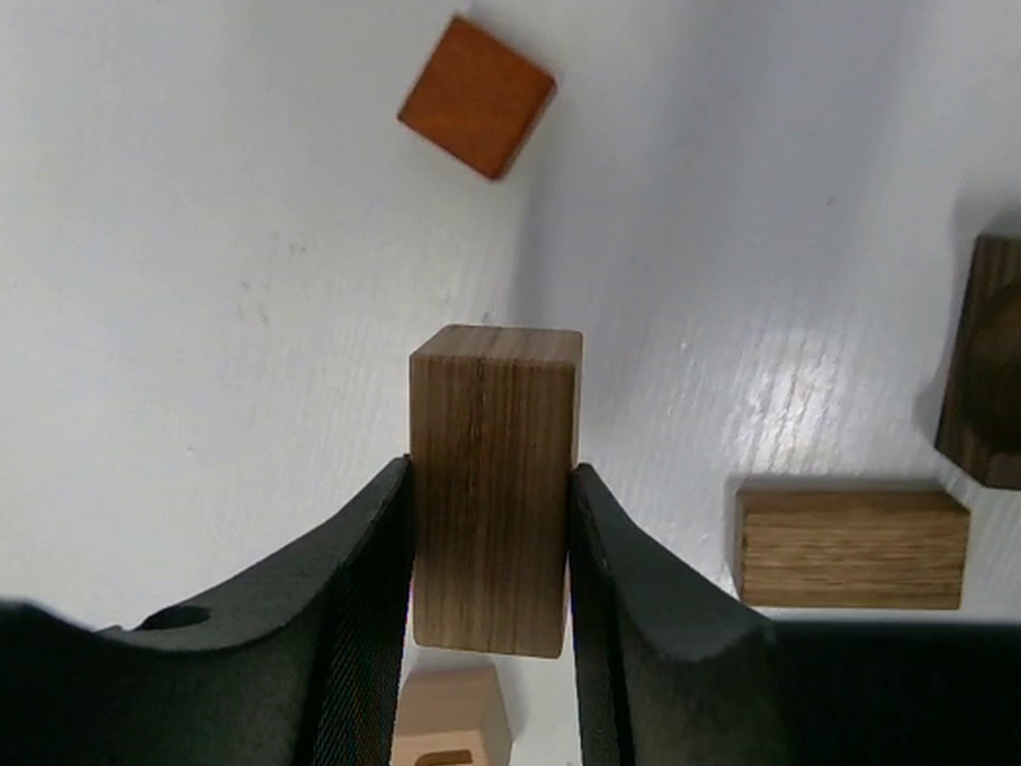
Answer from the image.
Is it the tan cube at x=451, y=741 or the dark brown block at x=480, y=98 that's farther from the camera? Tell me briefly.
The tan cube is deeper.

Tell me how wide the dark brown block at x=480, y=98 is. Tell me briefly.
It's about 30 millimeters across.

